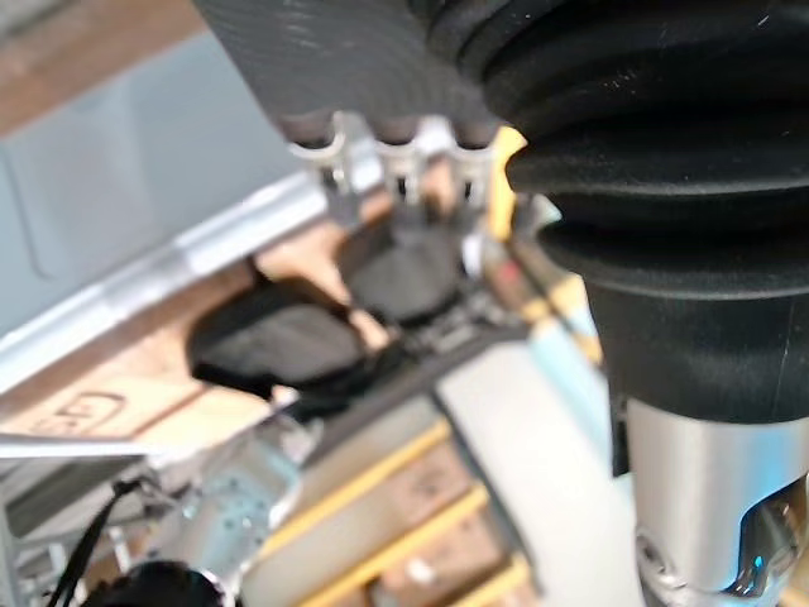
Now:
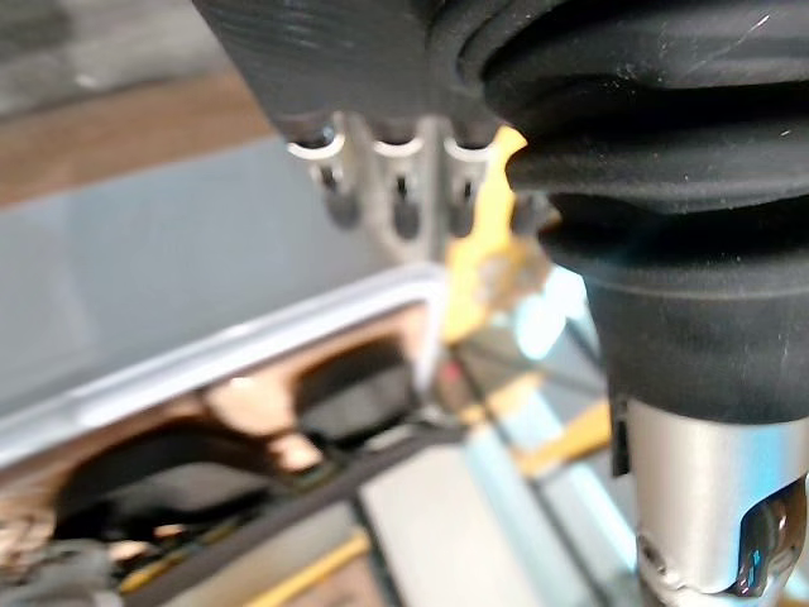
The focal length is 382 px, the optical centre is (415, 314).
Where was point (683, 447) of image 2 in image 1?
on the gripper
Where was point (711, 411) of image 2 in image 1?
on the gripper
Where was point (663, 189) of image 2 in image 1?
on the gripper
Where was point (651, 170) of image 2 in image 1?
on the gripper
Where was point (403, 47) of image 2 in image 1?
on the gripper
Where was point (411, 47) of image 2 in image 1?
on the gripper
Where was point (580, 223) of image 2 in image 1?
on the gripper
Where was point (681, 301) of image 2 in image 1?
on the gripper
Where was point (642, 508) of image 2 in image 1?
on the gripper
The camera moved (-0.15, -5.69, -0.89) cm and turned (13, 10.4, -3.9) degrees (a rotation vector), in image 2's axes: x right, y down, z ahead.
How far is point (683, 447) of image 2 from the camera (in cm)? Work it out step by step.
Match in image 1: it moves with the camera, so can't triangulate
Depth ≈ 7.8 cm
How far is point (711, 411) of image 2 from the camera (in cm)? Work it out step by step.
Match in image 1: it moves with the camera, so can't triangulate
Depth ≈ 7.2 cm
